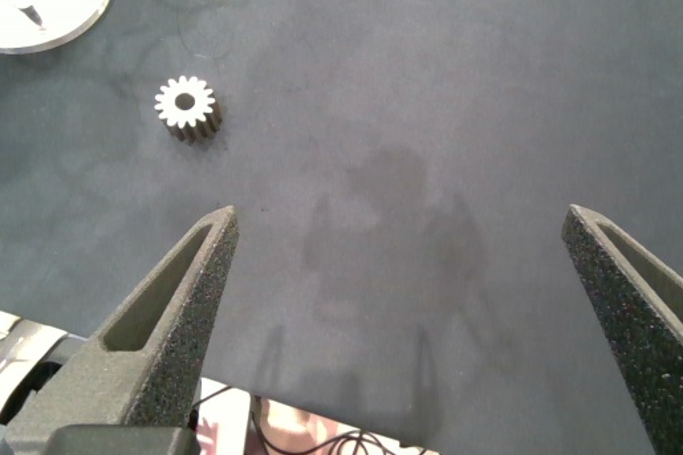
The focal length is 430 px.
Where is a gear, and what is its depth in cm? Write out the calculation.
Position in the image: (188, 106)
Opposite edges: (165, 126), (211, 92)
Apparent span = √((211 - 165)² + (126 - 92)²) = 57 px
Real span ≈ 4.1 cm
Distance = focal length × real span / apparent span = 430 × 4.1 / 57 = 30.9 cm
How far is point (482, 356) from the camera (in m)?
0.31
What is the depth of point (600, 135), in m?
0.36
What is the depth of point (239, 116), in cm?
33.7
